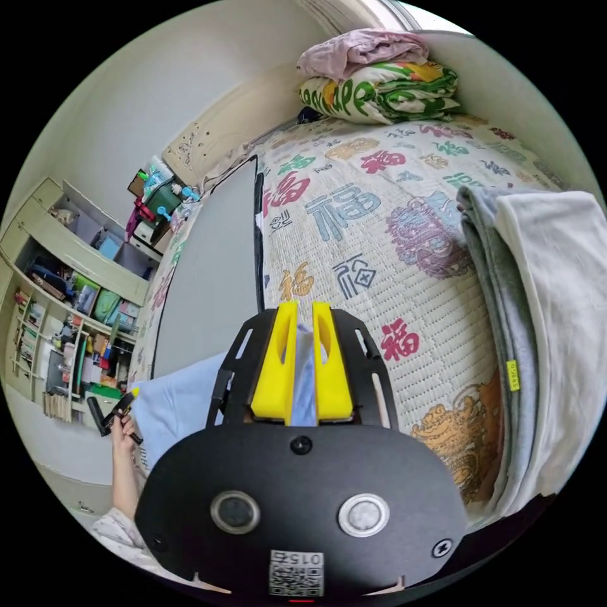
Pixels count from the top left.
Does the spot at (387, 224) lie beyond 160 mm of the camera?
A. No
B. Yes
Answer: B.
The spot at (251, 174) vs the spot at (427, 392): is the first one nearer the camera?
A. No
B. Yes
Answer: A.
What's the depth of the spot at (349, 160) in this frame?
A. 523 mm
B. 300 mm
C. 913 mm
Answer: A.
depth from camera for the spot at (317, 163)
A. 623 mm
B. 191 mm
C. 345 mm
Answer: A.
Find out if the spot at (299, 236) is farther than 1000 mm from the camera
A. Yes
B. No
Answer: B.
